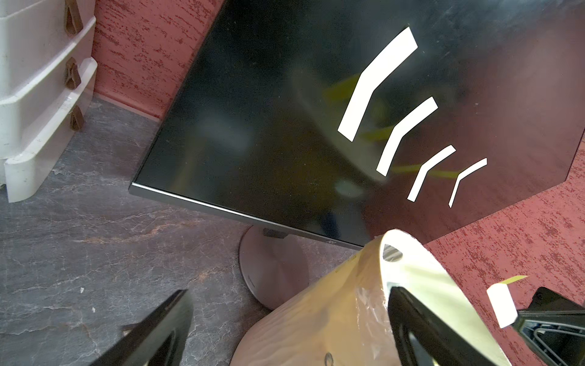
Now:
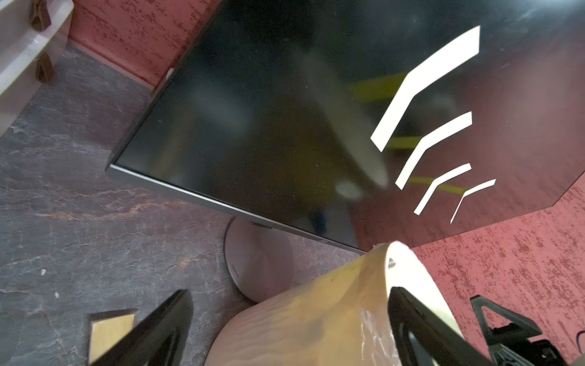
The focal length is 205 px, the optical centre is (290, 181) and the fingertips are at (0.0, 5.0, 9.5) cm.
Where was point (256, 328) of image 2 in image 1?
[271, 329]
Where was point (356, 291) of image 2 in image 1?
[355, 275]
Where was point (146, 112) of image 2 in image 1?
[156, 135]
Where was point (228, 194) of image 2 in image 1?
[233, 201]
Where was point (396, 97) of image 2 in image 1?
[357, 93]
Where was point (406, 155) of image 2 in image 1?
[384, 144]
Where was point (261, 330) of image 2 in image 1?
[276, 329]
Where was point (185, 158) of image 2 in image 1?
[196, 174]
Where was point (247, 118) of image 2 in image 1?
[249, 134]
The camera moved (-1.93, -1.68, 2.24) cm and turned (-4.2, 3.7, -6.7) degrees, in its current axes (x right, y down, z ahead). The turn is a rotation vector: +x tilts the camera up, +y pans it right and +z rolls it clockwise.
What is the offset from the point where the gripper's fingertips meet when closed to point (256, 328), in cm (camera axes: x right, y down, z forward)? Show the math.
Match in image 1: (271, 329)
Lens distortion: small
With the camera's turn undone = (271, 329) rotated by (4.2, -3.7, 6.7) degrees = (243, 305)
Disparity in y = 305 − 328 = -23 px
Pixels from centre = 305 − 181 = 124 px
Depth = (focal length × move down − pixels from centre × move ahead) ÷ disparity = (205 × (-1.68) − 124 × 2.24) ÷ (-23) = (-344.4 − 277.76) ÷ (-23) = -622.16 ÷ (-23) = 27.1 cm
Right of the camera ≈ -4.5 cm
Down from the camera ≈ 18.2 cm
From the fingertips = (right, down, depth) − fingertips = (-4.5, 18.2, 27.1) − (0.0, 5.0, 9.5) = (-4.5, 13.2, 17.6) cm
Is that point where the fingertips would close? no
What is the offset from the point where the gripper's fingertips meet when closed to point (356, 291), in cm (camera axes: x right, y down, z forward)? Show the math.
Match in image 1: (355, 275)
Lens distortion: small
With the camera's turn undone = (355, 275) rotated by (4.2, -3.7, 6.7) degrees = (329, 262)
Disparity in y = 262 − 291 = -29 px
Pixels from centre = 262 − 181 = 81 px
Depth = (focal length × move down − pixels from centre × move ahead) ÷ disparity = (205 × (-1.68) − 81 × 2.24) ÷ (-29) = (-344.4 − 181.44) ÷ (-29) = -525.84 ÷ (-29) = 18.1 cm
Right of the camera ≈ 5.8 cm
Down from the camera ≈ 9.1 cm
From the fingertips = (right, down, depth) − fingertips = (5.8, 9.1, 18.1) − (0.0, 5.0, 9.5) = (5.8, 4.1, 8.6) cm
Is that point where the fingertips would close? no
